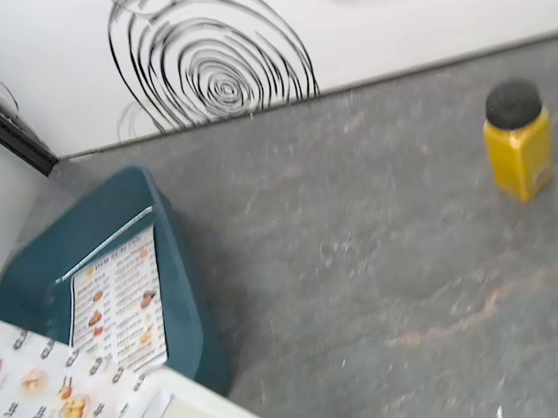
Tell me the actual length of the yellow spice bottle. (in centimeters)
Answer: 10.8 cm or so.
Does the yellow spice bottle stretch wider than 3 cm? Write 1 for yes and 0 for no.
Answer: 1
Length of the straight line joining the teal tray at pixel (x=30, y=296) and the yellow spice bottle at pixel (x=515, y=114)? (in centimeters)
Answer: Close to 64.4 cm.
between the yellow spice bottle and the teal tray at pixel (x=30, y=296) which is further from camera
Answer: The teal tray is the more distant one.
